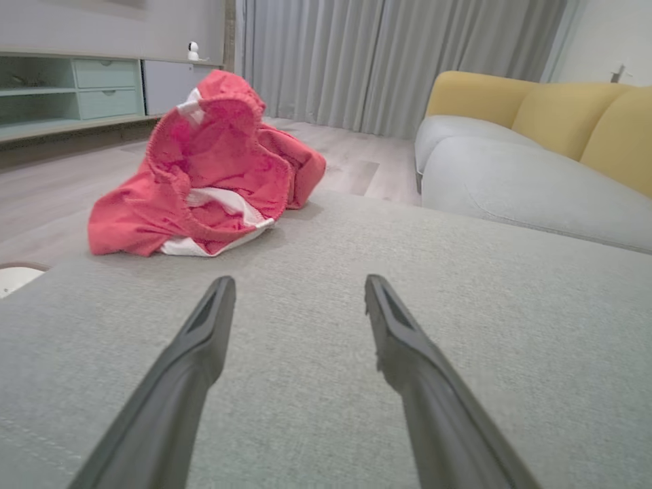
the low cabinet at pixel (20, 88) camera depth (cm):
139
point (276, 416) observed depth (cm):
18
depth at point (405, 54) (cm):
342
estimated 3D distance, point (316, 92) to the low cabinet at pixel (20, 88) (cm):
284
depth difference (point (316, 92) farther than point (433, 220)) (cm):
328
